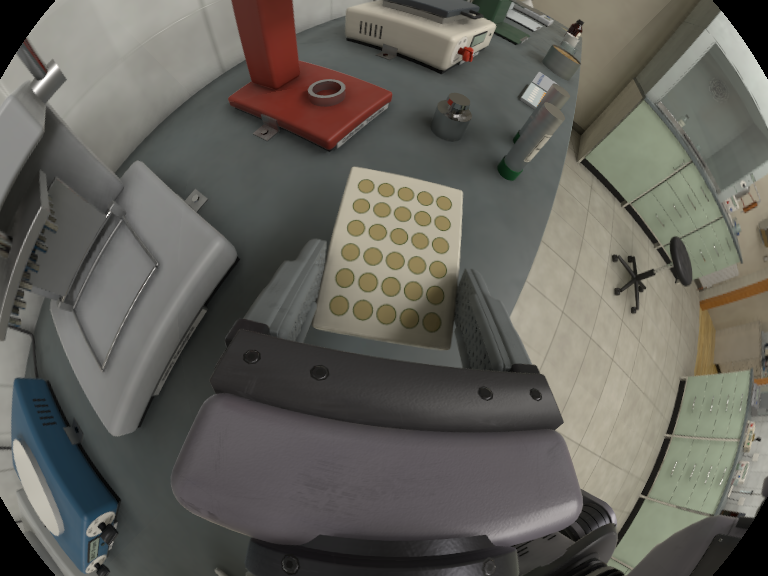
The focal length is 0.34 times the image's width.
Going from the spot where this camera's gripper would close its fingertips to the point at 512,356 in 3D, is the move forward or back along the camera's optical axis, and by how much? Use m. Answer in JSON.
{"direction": "back", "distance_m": 0.063}

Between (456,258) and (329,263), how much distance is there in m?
0.08

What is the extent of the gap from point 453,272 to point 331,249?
74mm

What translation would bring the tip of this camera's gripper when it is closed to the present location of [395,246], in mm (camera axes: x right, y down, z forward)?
(2, -17, 1)

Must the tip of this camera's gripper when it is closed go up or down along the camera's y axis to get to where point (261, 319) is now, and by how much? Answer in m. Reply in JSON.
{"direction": "down", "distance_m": 0.018}

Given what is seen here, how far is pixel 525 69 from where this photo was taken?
15.98 inches

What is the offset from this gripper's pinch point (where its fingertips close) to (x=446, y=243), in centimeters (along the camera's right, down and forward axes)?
(3.4, -2.0, 0.6)

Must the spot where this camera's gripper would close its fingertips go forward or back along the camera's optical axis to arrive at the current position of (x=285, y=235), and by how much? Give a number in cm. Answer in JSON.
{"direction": "forward", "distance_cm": 8.8}

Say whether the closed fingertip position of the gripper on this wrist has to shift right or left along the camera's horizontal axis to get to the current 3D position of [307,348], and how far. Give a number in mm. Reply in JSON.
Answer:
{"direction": "left", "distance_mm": 25}

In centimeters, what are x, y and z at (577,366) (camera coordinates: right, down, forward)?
(111.6, 45.3, 118.6)

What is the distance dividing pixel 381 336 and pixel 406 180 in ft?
0.34

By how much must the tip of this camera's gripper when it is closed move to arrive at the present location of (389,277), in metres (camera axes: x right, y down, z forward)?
(-0.002, 0.002, -0.004)

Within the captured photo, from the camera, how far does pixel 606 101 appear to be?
1.29m

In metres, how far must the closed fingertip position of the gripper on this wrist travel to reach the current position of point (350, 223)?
0.04

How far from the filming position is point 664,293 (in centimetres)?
145.9

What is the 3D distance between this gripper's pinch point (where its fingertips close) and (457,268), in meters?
0.04

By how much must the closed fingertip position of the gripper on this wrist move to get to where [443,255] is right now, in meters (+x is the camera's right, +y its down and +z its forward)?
(0.031, -0.012, 0.004)

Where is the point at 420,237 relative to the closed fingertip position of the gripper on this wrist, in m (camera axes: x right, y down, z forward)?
(0.017, -0.023, 0.005)

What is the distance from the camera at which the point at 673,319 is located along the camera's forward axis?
4.642 ft

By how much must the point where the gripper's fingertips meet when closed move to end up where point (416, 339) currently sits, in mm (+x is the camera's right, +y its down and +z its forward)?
(13, 36, -10)
